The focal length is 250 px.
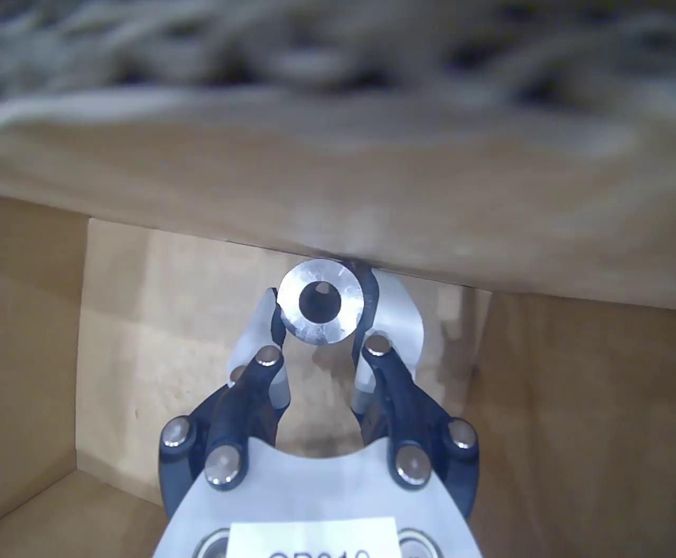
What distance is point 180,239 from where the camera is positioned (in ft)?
0.604

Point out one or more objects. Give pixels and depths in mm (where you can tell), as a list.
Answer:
- box walls [554, 397]
- cylinder [320, 302]: 116 mm

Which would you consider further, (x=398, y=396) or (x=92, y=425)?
(x=92, y=425)

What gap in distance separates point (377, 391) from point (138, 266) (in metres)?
0.197

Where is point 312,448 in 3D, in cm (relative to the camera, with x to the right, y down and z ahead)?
(-1.0, 11.6, 17.5)

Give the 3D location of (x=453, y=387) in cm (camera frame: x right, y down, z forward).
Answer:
(8.1, 6.9, 16.1)

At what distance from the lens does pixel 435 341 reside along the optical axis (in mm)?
161

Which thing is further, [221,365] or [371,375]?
[221,365]

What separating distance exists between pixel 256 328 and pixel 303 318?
19mm

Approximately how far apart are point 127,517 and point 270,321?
21.4 cm

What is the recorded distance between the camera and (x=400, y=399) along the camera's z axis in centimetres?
7.4

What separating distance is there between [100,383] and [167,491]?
0.659 ft

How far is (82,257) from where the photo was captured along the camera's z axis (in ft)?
0.643

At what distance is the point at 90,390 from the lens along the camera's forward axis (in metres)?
0.201

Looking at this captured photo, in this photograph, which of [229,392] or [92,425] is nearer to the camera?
[229,392]

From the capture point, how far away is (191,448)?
0.216 ft

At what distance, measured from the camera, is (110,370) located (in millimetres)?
197

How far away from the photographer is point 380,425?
7.5 cm
